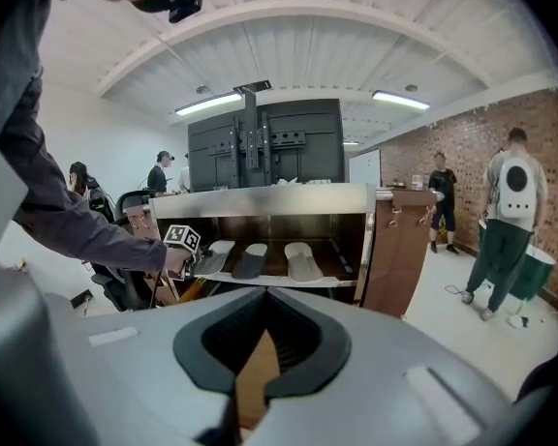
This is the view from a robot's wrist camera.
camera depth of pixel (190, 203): 41.1 centimetres.
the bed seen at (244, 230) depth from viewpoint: Can't see any bed.
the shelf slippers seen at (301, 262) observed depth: 52.6 centimetres.
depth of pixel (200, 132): 93.6 centimetres.
